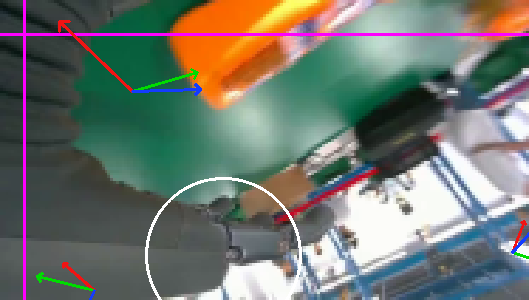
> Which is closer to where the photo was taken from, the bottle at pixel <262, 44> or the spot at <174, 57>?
bottle at pixel <262, 44>
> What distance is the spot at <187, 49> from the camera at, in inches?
8.9
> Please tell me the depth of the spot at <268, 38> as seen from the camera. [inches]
8.4
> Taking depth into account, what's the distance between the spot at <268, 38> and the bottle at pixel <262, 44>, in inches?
0.3
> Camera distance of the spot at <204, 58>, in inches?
8.7
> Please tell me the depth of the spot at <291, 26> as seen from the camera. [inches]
8.4
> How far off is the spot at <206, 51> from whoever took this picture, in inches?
8.7
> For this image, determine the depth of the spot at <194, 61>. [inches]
8.9
